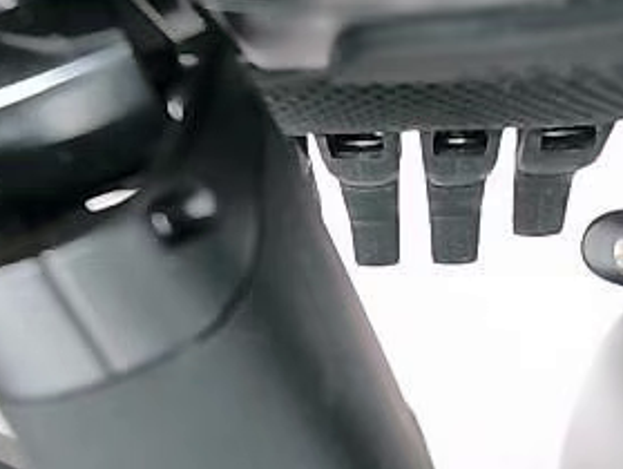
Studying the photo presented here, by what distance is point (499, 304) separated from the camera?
0.589m

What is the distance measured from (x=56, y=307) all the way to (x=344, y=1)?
0.034m

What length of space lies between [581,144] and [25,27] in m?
0.098

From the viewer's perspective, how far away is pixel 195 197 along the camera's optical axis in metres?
0.058

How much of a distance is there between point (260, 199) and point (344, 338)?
1.8cm

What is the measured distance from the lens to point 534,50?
6.2 cm

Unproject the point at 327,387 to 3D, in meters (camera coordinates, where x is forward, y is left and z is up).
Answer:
(0.067, -0.002, -0.015)

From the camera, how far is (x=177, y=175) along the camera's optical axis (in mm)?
58

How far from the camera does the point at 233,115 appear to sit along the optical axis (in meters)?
0.064

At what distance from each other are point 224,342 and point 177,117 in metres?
0.020

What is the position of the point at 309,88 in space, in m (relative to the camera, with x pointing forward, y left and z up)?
(0.076, 0.000, 0.016)

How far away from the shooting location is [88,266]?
0.057m

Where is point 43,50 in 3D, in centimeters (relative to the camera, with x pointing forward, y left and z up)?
(6.1, 2.2, 1.5)

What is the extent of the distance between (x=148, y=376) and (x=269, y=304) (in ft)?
0.041

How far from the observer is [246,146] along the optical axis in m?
0.063

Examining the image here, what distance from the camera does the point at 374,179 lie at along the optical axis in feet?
0.478

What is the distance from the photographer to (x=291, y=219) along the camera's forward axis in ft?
0.210
